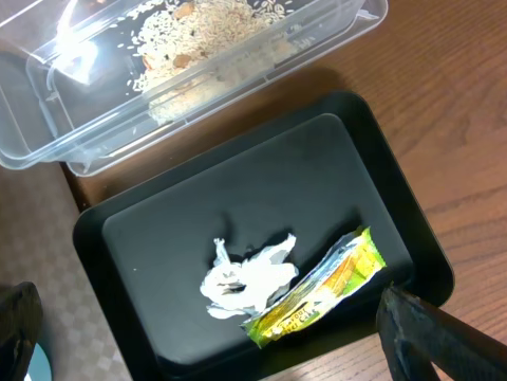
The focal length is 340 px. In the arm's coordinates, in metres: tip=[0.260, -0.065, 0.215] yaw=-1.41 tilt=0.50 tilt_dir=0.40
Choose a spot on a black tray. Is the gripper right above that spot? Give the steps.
Black tray: pixel (167, 233)
Where the gripper would land: (236, 240)
Gap right in the picture ≈ -0.064 m
Gap up in the picture ≈ 0.005 m
Picture right, in the arm's axes = (cos(yaw), sin(yaw)) = (cos(-1.41), sin(-1.41)) = (0.160, -0.987)
Picture up, in the arm's axes = (-sin(yaw), cos(yaw)) = (0.987, 0.160)
Move = gap right × picture right + gap up × picture up = -0.064 × (0.160, -0.987) + 0.005 × (0.987, 0.160) = (-0.005, 0.064) m
Target = tip + move = (0.260, -0.065) + (-0.005, 0.064) = (0.255, -0.001) m
Distance to move = √((-0.005)² + 0.064²) = 0.064 m
Lined up (within 0.02 m)? 0.064 ≥ 0.02, so no
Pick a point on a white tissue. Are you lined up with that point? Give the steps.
White tissue: pixel (245, 277)
Where the gripper would land: (236, 240)
Gap right in the picture ≈ 0.009 m
Gap up in the picture ≈ -0.032 m
Picture right, in the arm's axes = (cos(yaw), sin(yaw)) = (cos(-1.41), sin(-1.41)) = (0.160, -0.987)
Picture up, in the arm's axes = (-sin(yaw), cos(yaw)) = (0.987, 0.160)
Move = gap right × picture right + gap up × picture up = 0.009 × (0.160, -0.987) + (-0.032) × (0.987, 0.160) = (-0.030, -0.014) m
Target = tip + move = (0.260, -0.065) + (-0.030, -0.014) = (0.230, -0.079) m
Distance to move = √((-0.030)² + (-0.014)²) = 0.033 m
Lined up (within 0.02 m)? 0.033 ≥ 0.02, so no
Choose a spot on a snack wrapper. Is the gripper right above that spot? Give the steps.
Snack wrapper: pixel (319, 291)
Where the gripper would land: (236, 240)
Gap right in the picture ≈ 0.072 m
Gap up in the picture ≈ -0.040 m
Picture right, in the arm's axes = (cos(yaw), sin(yaw)) = (cos(-1.41), sin(-1.41)) = (0.160, -0.987)
Picture up, in the arm's axes = (-sin(yaw), cos(yaw)) = (0.987, 0.160)
Move = gap right × picture right + gap up × picture up = 0.072 × (0.160, -0.987) + (-0.040) × (0.987, 0.160) = (-0.028, -0.077) m
Target = tip + move = (0.260, -0.065) + (-0.028, -0.077) = (0.232, -0.142) m
Distance to move = √((-0.028)² + (-0.077)²) = 0.082 m
Lined up (within 0.02 m)? 0.082 ≥ 0.02, so no
